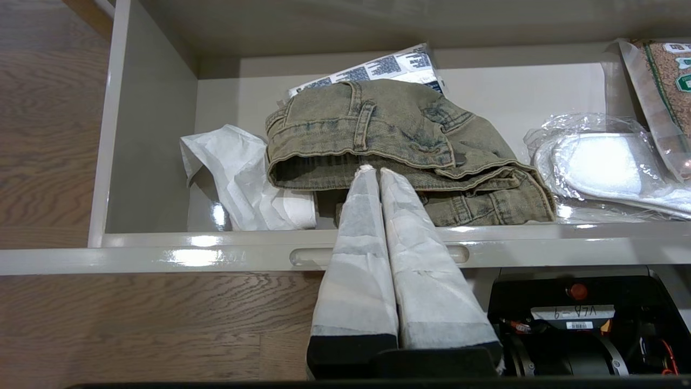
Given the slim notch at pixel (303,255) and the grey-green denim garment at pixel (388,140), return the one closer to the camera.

The slim notch is closer.

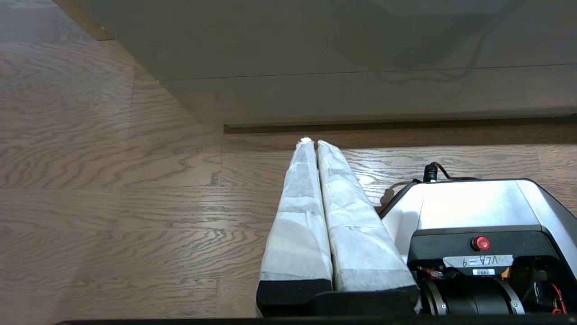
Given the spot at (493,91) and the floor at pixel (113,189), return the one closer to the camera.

The spot at (493,91) is closer.

